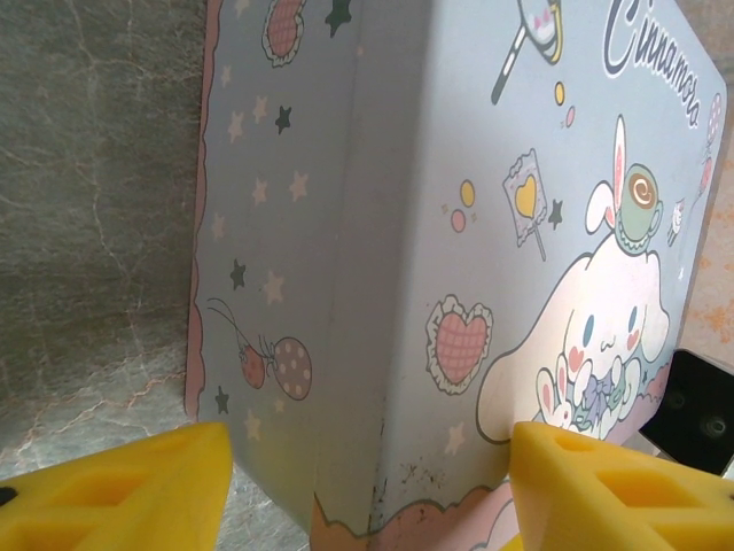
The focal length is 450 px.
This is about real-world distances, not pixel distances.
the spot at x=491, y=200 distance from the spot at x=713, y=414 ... 17.0 centimetres.
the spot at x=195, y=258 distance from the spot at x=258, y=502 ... 8.4 centimetres.
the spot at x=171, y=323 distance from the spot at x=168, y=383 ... 1.6 centimetres.
